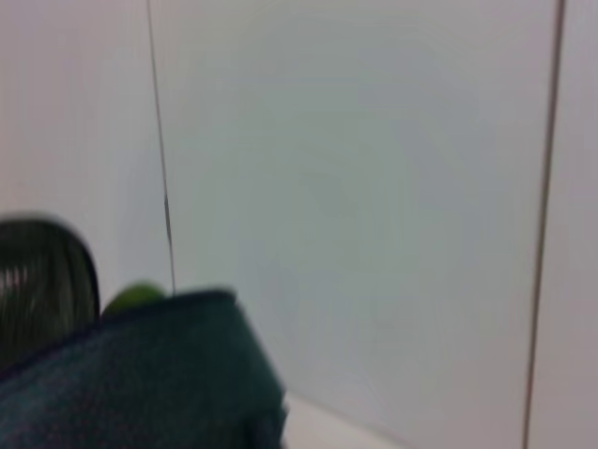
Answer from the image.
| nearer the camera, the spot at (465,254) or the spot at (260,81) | spot at (465,254) |
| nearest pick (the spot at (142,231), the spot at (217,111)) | spot at (217,111) |
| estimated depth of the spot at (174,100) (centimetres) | 50.2 |
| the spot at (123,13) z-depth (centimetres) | 52.6 |
